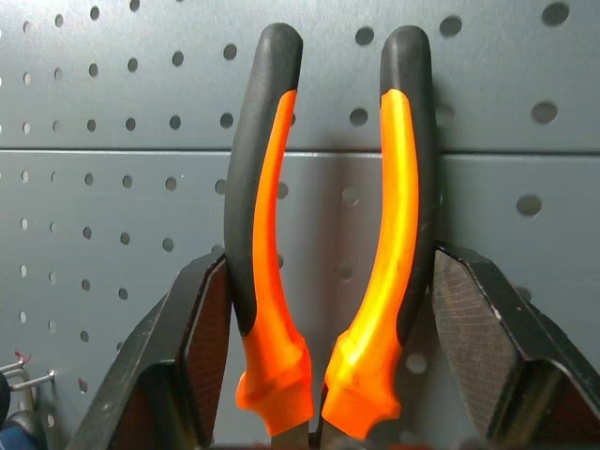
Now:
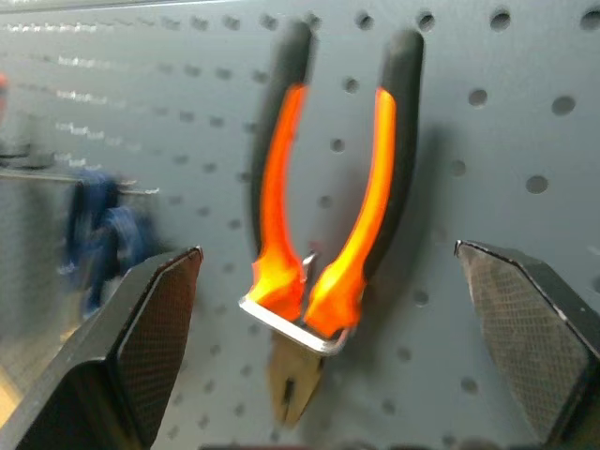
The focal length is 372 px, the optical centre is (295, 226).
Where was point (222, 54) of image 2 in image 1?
[117, 206]
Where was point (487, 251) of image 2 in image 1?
on the gripper
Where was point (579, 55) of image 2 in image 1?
[536, 217]
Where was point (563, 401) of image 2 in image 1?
on the gripper
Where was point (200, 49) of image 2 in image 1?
[89, 198]
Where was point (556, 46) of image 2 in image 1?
[508, 206]
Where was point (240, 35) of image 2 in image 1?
[136, 183]
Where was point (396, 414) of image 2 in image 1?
out of view
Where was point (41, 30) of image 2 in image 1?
out of view
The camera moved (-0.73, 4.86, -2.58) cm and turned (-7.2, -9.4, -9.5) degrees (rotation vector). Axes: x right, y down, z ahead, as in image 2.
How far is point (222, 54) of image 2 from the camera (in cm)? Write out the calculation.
Match in image 1: (117, 206)
Lens distortion: small
Without the rotation = (117, 206) rotated by (7.2, 9.4, 9.5) degrees = (194, 138)
Disparity in y = 138 - 54 = 84 px
Pixels from centre = 138 - 226 = -88 px
Depth = (focal length · move down - pixels from centre · move ahead) / disparity = (372 · 4.86 - (-88) · (-2.58)) / 84 = (1807.92 - 227.04) / 84 = 1580.88 / 84 = 18.8 cm
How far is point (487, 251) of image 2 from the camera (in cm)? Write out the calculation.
Match in image 1: it moves with the camera, so can't triangulate
Estimated depth ≈ 9.0 cm
